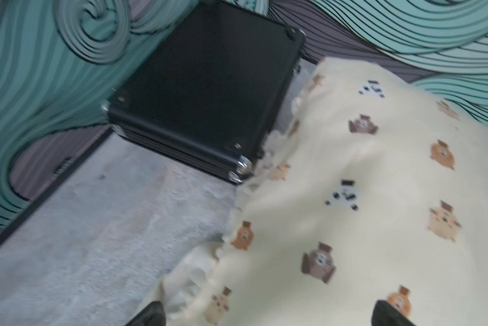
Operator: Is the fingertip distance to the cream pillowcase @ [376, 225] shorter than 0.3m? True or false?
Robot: true
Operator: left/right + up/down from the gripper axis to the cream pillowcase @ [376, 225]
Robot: 0.094m to the right, then 0.021m down
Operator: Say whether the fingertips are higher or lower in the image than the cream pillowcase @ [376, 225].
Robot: lower
